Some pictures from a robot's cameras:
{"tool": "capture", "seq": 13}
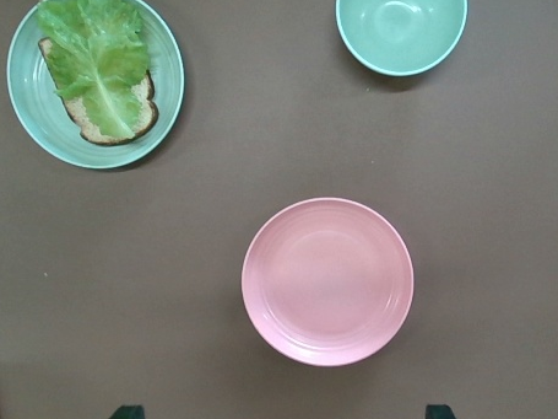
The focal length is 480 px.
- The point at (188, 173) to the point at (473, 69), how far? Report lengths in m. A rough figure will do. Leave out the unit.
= 0.35
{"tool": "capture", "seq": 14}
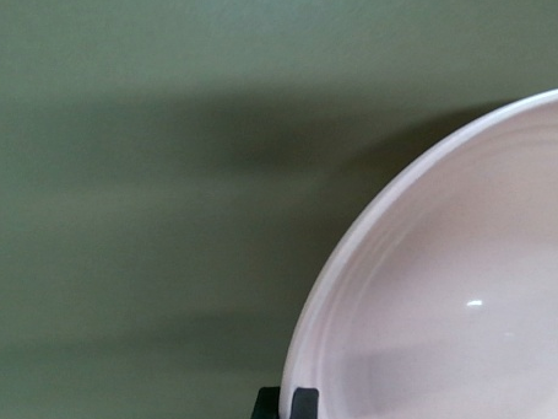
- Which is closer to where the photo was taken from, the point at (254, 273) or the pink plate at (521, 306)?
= pink plate at (521, 306)
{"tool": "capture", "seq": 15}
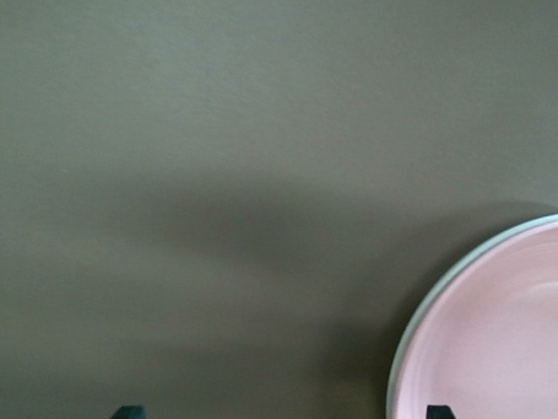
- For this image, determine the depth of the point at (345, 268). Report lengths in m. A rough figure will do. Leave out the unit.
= 0.25
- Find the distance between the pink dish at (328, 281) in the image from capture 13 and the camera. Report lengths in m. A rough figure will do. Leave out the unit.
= 0.56
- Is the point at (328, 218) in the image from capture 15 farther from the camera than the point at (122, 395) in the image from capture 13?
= No.
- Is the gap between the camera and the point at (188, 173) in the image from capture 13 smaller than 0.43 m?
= No.
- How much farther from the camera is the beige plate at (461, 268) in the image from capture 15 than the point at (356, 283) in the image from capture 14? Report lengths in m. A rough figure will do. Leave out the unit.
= 0.09
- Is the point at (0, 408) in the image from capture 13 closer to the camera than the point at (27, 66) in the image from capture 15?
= No.
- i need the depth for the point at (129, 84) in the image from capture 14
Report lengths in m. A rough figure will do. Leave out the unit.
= 0.17
